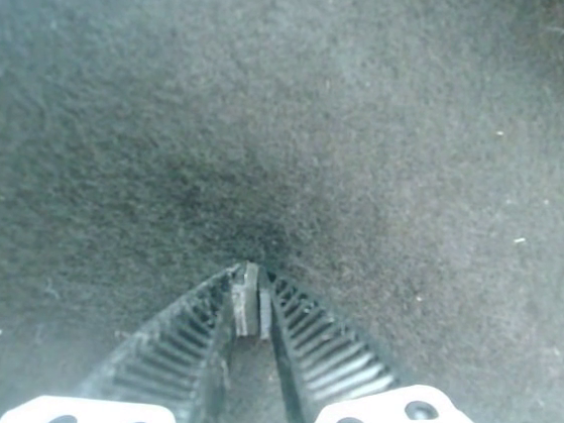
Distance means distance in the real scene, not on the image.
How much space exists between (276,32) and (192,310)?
0.283ft

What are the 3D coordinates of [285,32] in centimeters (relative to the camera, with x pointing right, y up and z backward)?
(0.1, 5.5, -13.9)

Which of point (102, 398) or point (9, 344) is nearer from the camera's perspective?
point (102, 398)

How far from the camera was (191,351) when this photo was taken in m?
0.095

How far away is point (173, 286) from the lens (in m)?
0.144

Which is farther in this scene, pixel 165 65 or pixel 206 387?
pixel 165 65

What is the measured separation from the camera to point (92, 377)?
8.7 cm

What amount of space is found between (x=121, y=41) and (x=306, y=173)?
0.067 m

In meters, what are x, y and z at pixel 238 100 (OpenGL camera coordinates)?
(-0.013, 0.035, -0.141)

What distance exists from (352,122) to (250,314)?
2.68 inches

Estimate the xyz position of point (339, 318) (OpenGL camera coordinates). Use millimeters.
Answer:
(13, -25, -105)

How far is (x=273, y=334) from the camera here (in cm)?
11.0

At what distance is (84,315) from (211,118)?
0.070 meters

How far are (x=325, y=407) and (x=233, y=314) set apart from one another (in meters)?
0.042

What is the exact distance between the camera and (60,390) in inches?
5.48

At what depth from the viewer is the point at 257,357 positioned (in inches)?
5.48

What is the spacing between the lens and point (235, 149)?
0.472ft

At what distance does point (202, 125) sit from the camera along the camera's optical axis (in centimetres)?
14.2

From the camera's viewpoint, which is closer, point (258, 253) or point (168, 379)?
point (168, 379)

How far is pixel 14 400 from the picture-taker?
139 mm
